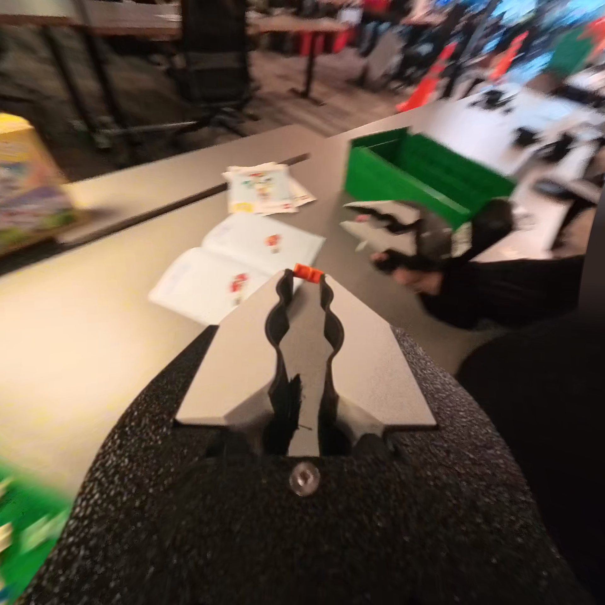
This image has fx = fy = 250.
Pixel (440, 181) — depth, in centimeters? Maybe 59.6 centimeters.
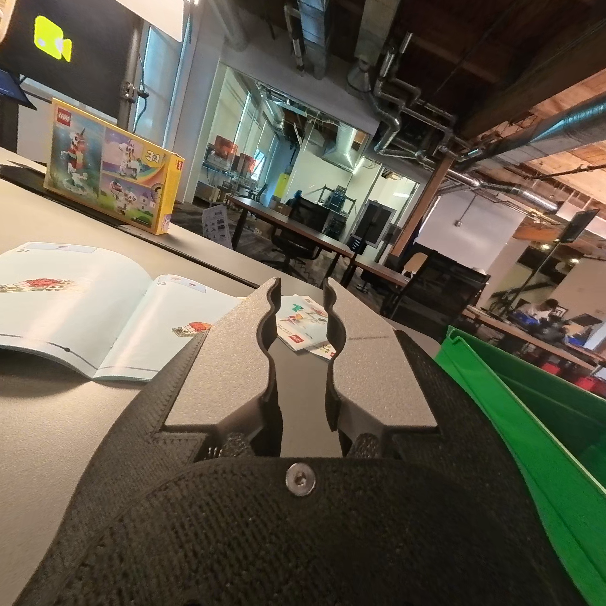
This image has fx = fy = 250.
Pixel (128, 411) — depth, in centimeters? Maybe 6.7 centimeters.
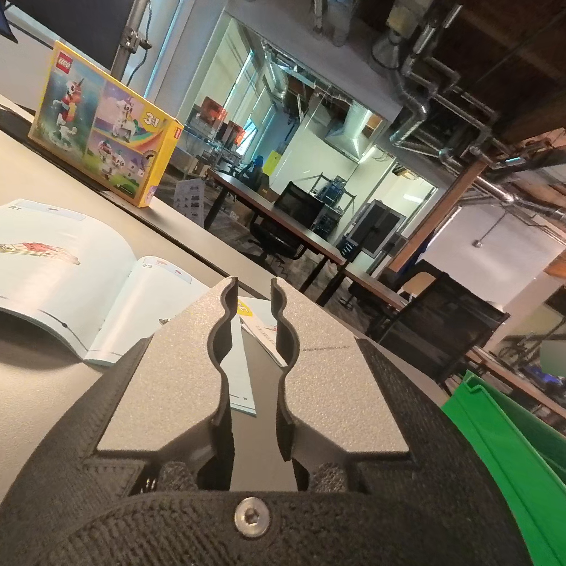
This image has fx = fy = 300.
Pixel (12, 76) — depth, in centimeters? Maybe 267.5 centimeters.
